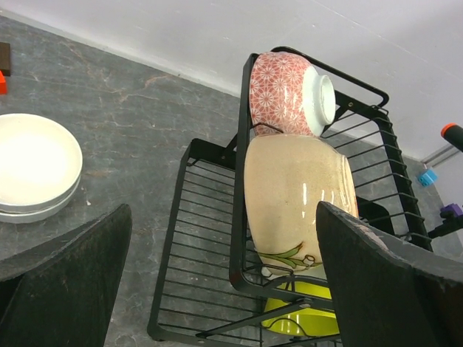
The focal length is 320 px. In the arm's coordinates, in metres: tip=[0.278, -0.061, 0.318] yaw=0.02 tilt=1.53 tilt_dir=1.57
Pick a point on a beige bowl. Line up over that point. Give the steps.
Beige bowl: at (18, 156)
Where the gripper would land: (114, 329)
Gap right in the image ≈ -0.145 m
Gap up in the image ≈ 0.142 m
Image right, in the arm's axes = (cos(yaw), sin(yaw)) = (cos(0.02), sin(0.02)) = (1.000, 0.020)
Image up, in the arm's axes = (-sin(yaw), cos(yaw)) = (-0.020, 1.000)
Move = gap right · image right + gap up · image up = -0.145 · (1.000, 0.020) + 0.142 · (-0.020, 1.000) = (-0.148, 0.139) m
Goal = tip + move = (0.278, -0.061) + (-0.148, 0.139) = (0.130, 0.078) m
Length of the move = √((-0.148)² + 0.139²) = 0.203 m
Lined up before moving (within 0.02 m)? 0.203 ≥ 0.02, so no
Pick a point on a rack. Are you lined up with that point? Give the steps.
Rack: at (213, 291)
Where the gripper would land: (114, 329)
Gap right in the image ≈ 0.125 m
Gap up in the image ≈ 0.059 m
Image right, in the arm's axes = (cos(yaw), sin(yaw)) = (cos(0.02), sin(0.02)) = (1.000, 0.020)
Image up, in the arm's axes = (-sin(yaw), cos(yaw)) = (-0.020, 1.000)
Move = gap right · image right + gap up · image up = 0.125 · (1.000, 0.020) + 0.059 · (-0.020, 1.000) = (0.124, 0.061) m
Goal = tip + move = (0.278, -0.061) + (0.124, 0.061) = (0.402, 0.000) m
Length of the move = √(0.124² + 0.061²) = 0.138 m
Lined up (within 0.02 m)? 0.138 ≥ 0.02, so no
